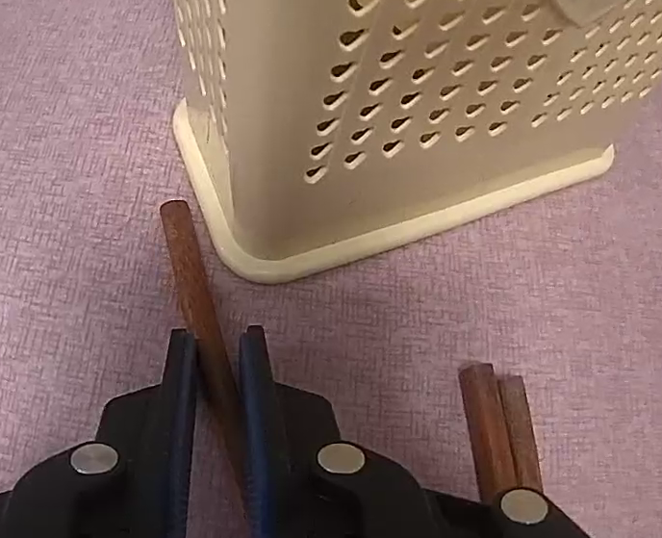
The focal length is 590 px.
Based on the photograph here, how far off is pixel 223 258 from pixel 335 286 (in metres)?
0.028

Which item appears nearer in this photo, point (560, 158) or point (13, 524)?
point (13, 524)

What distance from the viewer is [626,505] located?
130mm

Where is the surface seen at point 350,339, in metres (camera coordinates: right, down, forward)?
(0.005, 0.016, 0.139)

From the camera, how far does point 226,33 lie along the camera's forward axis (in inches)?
3.27

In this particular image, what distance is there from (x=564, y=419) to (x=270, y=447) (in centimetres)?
8.7

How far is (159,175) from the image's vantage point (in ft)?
0.492

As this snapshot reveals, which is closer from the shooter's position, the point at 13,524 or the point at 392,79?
the point at 13,524

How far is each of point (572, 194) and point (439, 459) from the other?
0.297 feet

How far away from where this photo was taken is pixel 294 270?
140 mm

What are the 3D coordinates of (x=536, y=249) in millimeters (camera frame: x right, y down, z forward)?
(58, -4, 159)

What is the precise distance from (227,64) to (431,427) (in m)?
0.091

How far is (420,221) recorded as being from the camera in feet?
0.492

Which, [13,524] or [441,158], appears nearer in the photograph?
[13,524]

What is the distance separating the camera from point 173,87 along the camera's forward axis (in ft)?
0.539

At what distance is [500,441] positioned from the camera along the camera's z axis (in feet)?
0.417

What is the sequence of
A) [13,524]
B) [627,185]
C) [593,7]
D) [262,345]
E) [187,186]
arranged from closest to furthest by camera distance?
[13,524] → [593,7] → [262,345] → [187,186] → [627,185]

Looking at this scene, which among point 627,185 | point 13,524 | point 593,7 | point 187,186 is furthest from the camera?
point 627,185

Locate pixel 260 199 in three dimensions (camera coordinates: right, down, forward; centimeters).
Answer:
(-1.4, -1.4, 11.6)

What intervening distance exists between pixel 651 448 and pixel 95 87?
0.622 ft

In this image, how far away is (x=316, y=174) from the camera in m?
0.112

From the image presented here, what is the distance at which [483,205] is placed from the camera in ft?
0.512

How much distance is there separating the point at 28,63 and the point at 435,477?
0.167m
